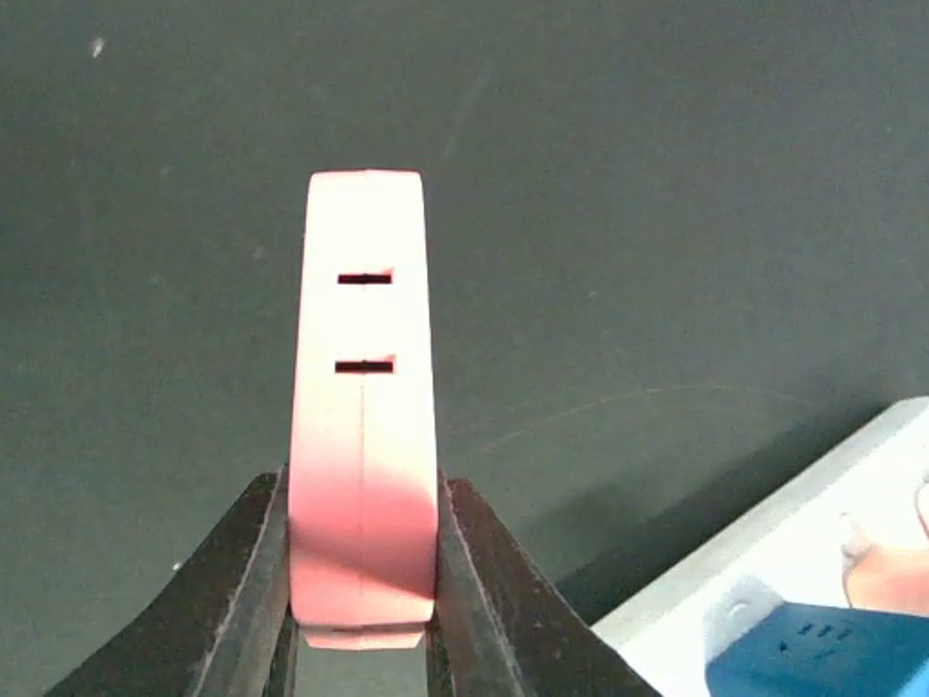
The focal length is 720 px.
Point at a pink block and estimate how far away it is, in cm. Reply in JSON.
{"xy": [363, 460], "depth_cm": 7.9}
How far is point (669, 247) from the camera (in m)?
0.347
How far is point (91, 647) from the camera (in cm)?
18.7
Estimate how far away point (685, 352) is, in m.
0.331
